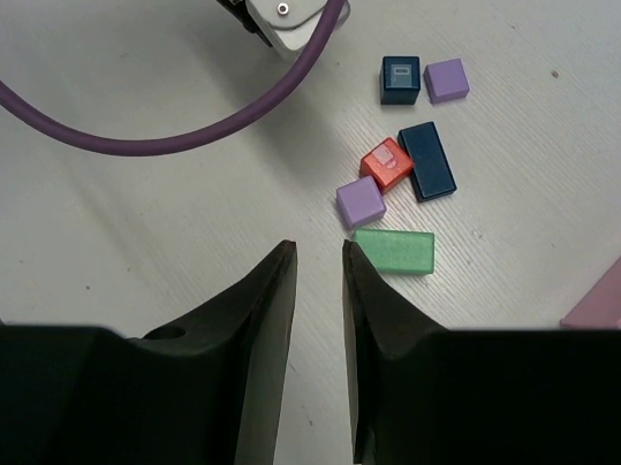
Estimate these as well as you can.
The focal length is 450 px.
left or right: which way should the purple block seen at (446, 81) move to be centred horizontally in the shot? left
Select the object closer to the gripper's fingertips: the dark blue cube seen at (400, 69) or the green block seen at (400, 252). green block
On the screen, to get to the purple block seen at (446, 81), which vertical direction does the green block seen at (400, 252) need to take? up
